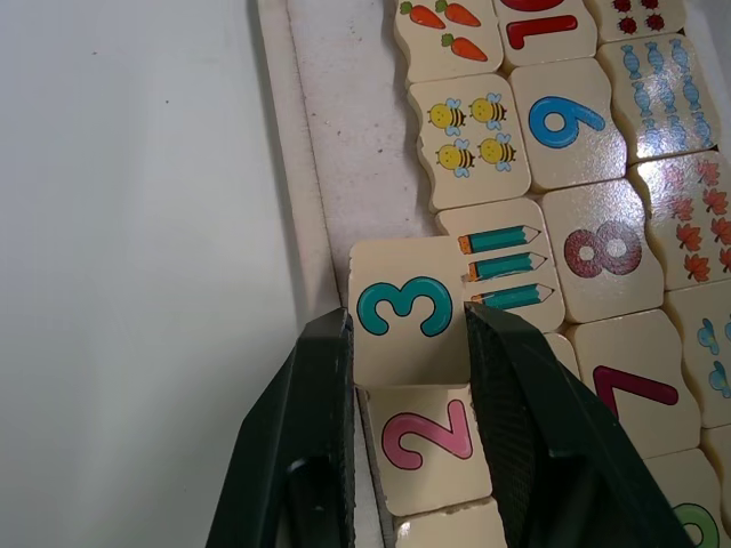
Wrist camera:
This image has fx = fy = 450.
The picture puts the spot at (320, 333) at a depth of 8.3 cm.
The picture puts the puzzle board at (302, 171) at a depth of 11.7 cm.
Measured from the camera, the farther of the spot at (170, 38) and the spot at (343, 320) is the spot at (170, 38).
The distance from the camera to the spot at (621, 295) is 11.7 cm.
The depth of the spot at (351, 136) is 12.0 cm.
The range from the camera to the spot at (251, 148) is 11.9 cm.
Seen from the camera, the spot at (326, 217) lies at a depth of 11.7 cm.
